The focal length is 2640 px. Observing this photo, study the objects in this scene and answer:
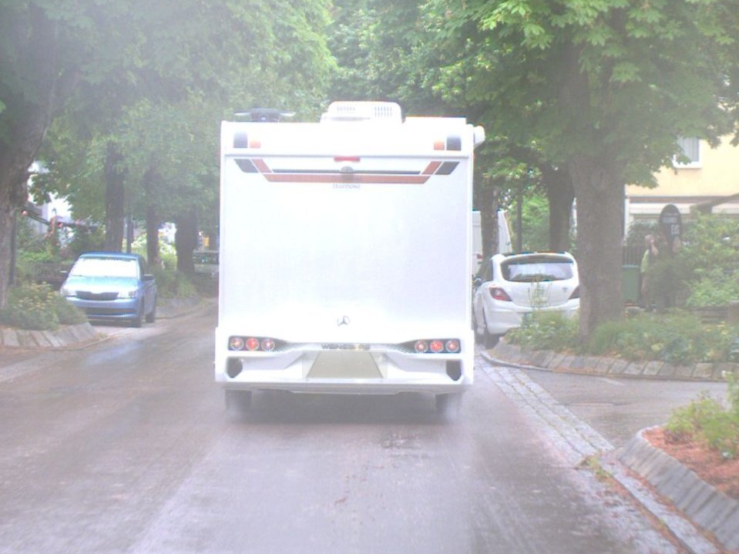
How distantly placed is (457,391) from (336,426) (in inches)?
42.2

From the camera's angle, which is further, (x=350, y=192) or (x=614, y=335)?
(x=614, y=335)

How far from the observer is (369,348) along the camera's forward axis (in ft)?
73.2

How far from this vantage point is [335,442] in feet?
73.4

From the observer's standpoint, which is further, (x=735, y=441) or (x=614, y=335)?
(x=614, y=335)

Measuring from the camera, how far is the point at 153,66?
39771 mm

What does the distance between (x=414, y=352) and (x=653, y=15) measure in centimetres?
882

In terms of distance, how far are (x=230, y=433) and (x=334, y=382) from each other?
1344 mm

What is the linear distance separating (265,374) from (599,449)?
3.32 metres

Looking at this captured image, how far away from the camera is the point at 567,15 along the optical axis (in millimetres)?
29343

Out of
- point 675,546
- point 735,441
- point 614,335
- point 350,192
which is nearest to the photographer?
point 675,546

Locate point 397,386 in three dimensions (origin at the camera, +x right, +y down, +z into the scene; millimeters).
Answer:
(237, 925, 22417)

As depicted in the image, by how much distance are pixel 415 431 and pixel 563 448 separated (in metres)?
2.53

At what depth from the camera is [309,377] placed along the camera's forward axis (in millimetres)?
22421

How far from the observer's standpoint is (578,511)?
1544 cm

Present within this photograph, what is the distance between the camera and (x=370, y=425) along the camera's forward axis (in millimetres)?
22520

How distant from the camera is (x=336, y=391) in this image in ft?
73.5

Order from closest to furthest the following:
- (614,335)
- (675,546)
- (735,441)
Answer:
(675,546) → (735,441) → (614,335)

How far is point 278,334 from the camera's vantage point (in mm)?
22462

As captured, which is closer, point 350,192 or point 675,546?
point 675,546

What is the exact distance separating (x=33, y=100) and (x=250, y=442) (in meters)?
21.0

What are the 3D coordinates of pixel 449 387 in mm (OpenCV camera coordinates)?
(679, 929, 22417)

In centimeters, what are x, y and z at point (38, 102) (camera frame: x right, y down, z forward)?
(-508, -266, 4068)
